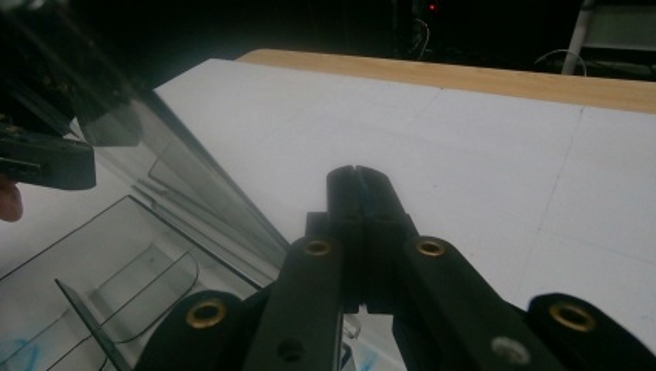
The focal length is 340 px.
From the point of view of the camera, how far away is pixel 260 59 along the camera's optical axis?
535 millimetres

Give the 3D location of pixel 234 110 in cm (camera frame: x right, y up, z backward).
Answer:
(-10.8, 8.7, -39.2)

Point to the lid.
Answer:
(192, 186)

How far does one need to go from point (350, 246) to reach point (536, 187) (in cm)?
19.6

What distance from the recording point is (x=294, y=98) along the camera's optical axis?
0.39 metres

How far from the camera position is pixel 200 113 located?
40.4 centimetres

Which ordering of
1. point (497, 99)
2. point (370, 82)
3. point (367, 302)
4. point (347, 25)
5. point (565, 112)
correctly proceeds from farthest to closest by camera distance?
point (347, 25), point (370, 82), point (497, 99), point (565, 112), point (367, 302)

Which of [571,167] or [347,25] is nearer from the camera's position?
[571,167]

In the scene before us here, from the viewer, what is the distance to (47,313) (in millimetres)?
214

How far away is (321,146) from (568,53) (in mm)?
1418

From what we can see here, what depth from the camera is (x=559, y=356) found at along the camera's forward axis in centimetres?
5.2

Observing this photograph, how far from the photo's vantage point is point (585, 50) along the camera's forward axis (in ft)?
4.18

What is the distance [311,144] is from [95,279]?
0.20m

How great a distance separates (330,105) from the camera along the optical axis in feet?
1.18

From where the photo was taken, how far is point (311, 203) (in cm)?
24.9

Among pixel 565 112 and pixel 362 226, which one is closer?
pixel 362 226

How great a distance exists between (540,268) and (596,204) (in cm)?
6.5

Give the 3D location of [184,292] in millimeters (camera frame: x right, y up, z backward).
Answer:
(-88, -67, -207)
